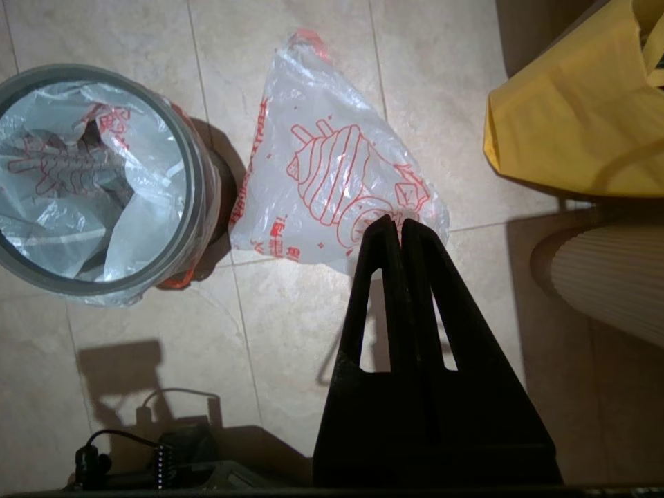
What's nearer the camera in this picture, the spot at [186, 302] or the spot at [357, 137]?
spot at [357, 137]

From where this photo was taken, how far away is the spot at [631, 101] in mm?
426

How far is the spot at [623, 436] from me, looking through this camera in mm?
759

Let me check the distance from the spot at [74, 169] to the spot at [232, 80]. (Unit: mm)
295

Depth check: is the spot at [232, 80] in front of the spot at [330, 210] from the camera's point of view? Reply YES or NO.
NO.

Estimate the distance between the camera and the spot at [74, 169]. (Unit: mm)
618

Q: distance between the spot at [357, 137] and the spot at [623, 436] in mm?
710

